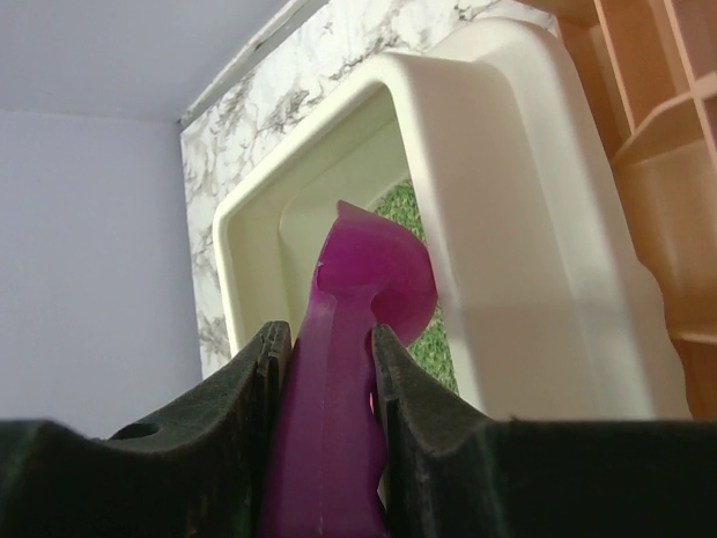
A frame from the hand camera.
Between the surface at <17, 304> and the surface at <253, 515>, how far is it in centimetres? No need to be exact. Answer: approx. 86 cm
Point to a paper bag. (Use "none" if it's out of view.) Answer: none
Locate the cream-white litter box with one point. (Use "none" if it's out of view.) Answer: <551, 198>
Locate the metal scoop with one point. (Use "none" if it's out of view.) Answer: none
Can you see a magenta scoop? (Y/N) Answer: Y
